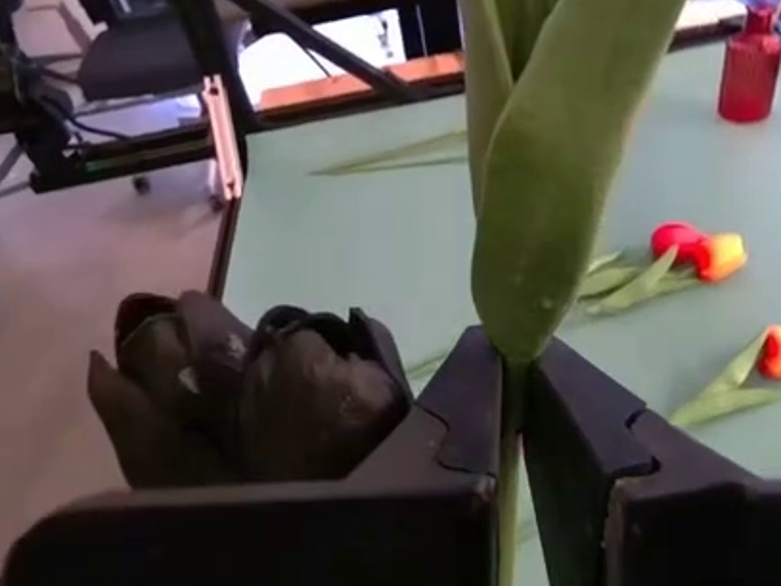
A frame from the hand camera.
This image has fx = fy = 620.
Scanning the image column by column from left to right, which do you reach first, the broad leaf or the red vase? the broad leaf
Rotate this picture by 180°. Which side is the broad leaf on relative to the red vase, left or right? right
